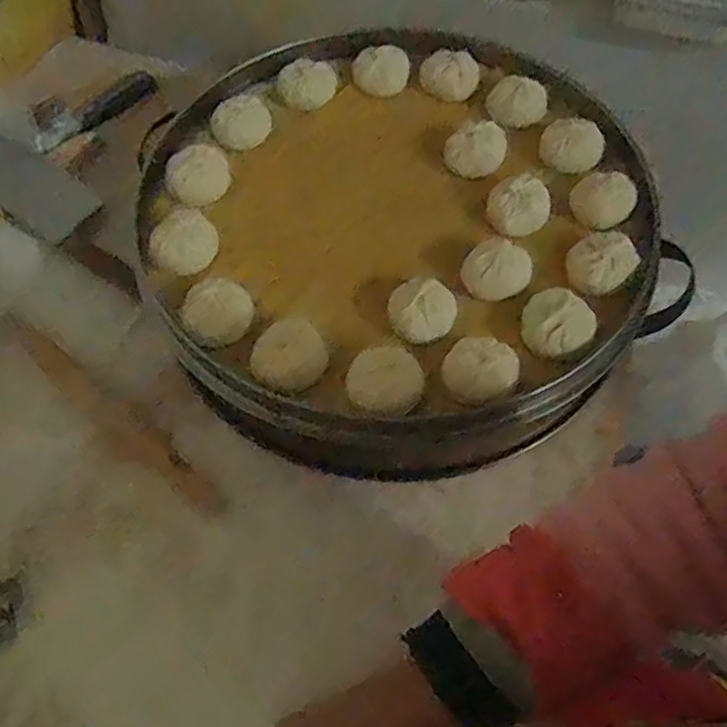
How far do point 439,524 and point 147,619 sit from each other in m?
0.261

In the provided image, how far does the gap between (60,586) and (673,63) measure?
0.931 m

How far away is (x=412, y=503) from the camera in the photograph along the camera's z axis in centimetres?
57.5

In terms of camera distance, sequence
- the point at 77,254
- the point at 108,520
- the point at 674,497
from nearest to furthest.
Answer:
the point at 674,497
the point at 108,520
the point at 77,254

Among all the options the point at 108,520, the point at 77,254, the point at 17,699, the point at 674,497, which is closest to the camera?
the point at 674,497

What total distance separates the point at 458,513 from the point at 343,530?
0.344ft

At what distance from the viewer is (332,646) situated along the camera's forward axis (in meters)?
0.550

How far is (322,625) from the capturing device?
557 millimetres

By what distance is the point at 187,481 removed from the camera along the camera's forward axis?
0.584 m

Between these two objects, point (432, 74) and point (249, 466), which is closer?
point (249, 466)

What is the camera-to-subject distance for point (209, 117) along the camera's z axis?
67.0 centimetres

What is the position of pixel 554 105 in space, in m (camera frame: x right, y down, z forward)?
(0.202, -0.273, 0.676)

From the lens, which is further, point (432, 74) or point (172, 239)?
point (432, 74)

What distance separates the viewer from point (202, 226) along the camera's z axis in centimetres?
59.3

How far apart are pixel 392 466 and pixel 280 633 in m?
0.173

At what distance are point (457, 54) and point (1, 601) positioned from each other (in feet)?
2.296

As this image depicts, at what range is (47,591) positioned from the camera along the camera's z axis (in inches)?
20.65

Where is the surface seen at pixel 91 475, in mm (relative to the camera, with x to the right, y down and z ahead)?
(-241, 99, 566)

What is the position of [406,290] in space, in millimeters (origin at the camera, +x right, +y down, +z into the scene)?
(36, -62, 542)

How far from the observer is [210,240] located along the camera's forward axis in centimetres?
59.4

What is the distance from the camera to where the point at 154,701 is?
0.513m

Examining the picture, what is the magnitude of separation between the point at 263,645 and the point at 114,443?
0.222m

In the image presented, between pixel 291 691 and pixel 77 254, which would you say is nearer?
pixel 291 691
